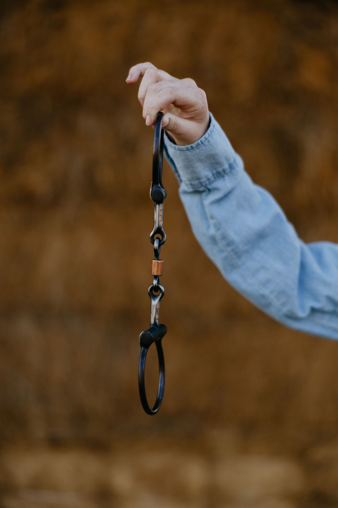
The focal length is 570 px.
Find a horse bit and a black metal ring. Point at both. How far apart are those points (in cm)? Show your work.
Horse bit: at (156, 272), depth ≈ 54.0 cm
Black metal ring: at (160, 378), depth ≈ 58.8 cm
Offset in the image plane ≈ 11.2 cm
Depth offset = 58.8 - 54.0 = 4.8 cm
Total distance = √(offset in the image plane² + depth offset²) = √(11.2² + 4.8²) = 12.2 cm
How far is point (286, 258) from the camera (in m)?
0.70
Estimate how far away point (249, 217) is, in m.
0.68
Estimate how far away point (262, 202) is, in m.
0.70
